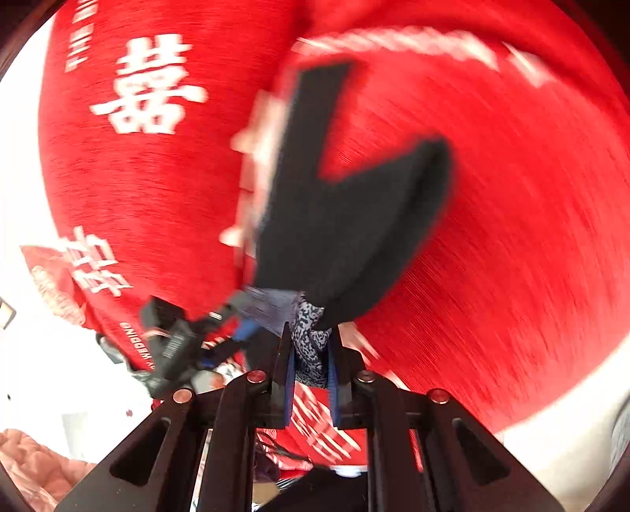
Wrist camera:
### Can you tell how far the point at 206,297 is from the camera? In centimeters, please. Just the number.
60.3

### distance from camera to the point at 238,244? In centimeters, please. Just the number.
52.5

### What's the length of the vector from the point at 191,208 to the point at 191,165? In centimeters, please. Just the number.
8.8

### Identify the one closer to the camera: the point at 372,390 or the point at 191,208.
point at 372,390

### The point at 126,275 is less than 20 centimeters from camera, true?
nope

